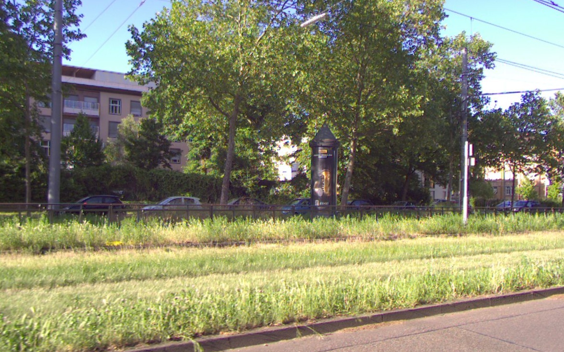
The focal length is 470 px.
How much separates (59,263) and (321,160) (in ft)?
65.4

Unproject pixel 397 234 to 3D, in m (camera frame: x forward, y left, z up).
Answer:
(15.40, -3.62, -1.81)

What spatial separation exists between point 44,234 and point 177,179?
3085cm

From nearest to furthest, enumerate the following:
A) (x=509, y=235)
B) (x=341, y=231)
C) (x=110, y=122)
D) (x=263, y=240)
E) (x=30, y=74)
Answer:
(x=263, y=240) < (x=341, y=231) < (x=509, y=235) < (x=30, y=74) < (x=110, y=122)

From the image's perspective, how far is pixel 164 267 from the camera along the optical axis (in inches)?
295

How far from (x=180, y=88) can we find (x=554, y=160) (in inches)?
1297

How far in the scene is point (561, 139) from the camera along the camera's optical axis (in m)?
49.3

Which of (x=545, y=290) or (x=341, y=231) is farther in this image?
(x=341, y=231)

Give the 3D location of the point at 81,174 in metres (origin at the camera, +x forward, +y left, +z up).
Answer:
(35.83, 15.83, 0.12)

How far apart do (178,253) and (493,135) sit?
3285cm

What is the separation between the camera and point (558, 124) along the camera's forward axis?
45512 mm

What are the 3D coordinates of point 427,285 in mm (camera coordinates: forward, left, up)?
(6495, -1921, -1410)

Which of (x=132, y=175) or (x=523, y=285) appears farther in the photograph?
(x=132, y=175)

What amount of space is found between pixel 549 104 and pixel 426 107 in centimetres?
2286

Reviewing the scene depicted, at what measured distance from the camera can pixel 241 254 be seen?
8.82m

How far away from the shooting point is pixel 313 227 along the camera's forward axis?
14166mm

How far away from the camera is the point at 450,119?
124ft

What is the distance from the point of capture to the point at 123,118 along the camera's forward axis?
2501 inches

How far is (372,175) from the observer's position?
5611 centimetres

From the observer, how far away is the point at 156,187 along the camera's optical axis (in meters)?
39.8

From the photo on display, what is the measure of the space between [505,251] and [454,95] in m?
28.9

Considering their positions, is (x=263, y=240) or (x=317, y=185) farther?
(x=317, y=185)

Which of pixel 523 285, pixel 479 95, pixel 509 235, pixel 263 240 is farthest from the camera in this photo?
pixel 479 95
